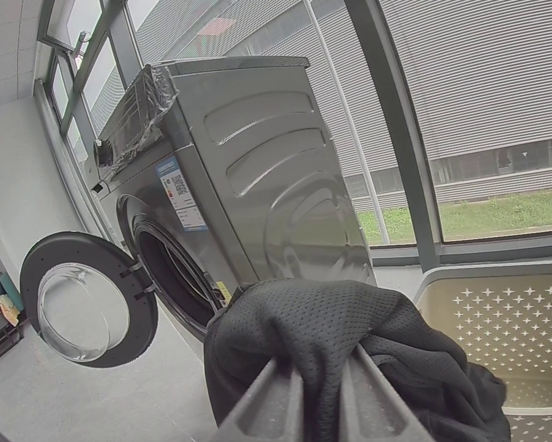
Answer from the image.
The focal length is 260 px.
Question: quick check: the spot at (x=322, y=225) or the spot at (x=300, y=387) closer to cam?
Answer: spot at (x=300, y=387)

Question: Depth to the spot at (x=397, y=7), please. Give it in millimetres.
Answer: 610

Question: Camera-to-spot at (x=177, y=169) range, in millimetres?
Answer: 338

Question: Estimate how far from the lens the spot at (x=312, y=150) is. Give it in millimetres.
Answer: 533

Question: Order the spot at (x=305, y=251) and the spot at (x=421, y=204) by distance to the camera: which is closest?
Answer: spot at (x=305, y=251)

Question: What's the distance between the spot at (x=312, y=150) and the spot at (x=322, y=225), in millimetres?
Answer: 160

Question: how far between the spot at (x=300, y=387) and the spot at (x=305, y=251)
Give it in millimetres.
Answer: 425

